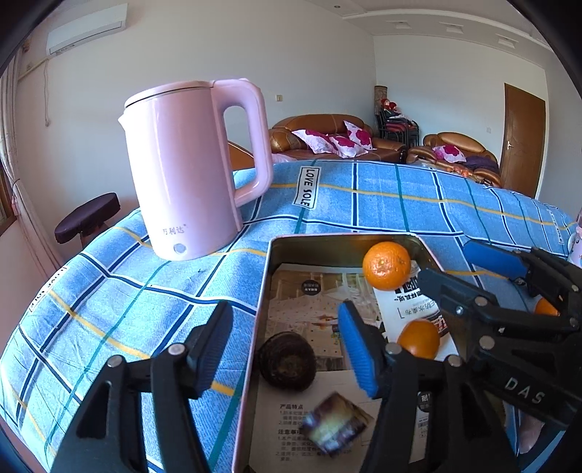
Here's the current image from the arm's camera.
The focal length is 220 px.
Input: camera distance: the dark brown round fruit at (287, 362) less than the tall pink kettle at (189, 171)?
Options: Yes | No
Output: Yes
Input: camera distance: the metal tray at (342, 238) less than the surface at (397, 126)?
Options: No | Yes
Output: Yes
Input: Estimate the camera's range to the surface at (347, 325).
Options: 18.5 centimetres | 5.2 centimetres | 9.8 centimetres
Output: 9.8 centimetres
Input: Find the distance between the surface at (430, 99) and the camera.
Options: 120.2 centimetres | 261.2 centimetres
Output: 261.2 centimetres
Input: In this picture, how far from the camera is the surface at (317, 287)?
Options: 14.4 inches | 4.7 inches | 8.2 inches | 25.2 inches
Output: 8.2 inches
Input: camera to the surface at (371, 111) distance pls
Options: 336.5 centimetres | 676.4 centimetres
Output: 336.5 centimetres
